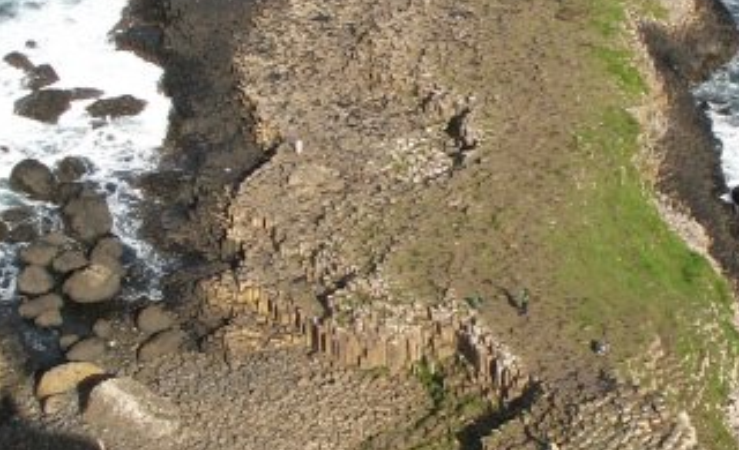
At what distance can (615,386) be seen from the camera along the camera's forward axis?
130 feet

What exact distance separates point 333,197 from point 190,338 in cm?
634

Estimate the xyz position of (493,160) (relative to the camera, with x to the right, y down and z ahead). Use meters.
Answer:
(3.95, -2.07, 47.33)

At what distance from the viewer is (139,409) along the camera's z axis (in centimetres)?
4093

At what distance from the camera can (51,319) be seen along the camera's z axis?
4592cm

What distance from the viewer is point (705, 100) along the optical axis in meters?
56.0

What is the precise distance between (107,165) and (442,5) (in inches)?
535

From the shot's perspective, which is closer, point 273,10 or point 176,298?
point 176,298

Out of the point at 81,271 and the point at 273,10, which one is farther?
the point at 273,10

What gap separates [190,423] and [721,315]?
15.5 m

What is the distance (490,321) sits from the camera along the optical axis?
4161cm

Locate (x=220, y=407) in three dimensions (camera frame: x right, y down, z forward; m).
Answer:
(-3.99, 4.91, 41.06)

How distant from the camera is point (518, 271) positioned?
43279mm

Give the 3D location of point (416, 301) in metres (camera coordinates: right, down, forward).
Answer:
(1.35, 2.14, 42.25)

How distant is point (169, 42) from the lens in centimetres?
5714

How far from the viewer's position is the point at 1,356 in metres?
44.0

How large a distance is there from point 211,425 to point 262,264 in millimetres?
5974

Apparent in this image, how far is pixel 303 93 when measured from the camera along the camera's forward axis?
51.3m

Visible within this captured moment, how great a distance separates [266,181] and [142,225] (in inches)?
187

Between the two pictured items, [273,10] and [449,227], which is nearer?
[449,227]

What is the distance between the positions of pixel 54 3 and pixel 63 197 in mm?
12907
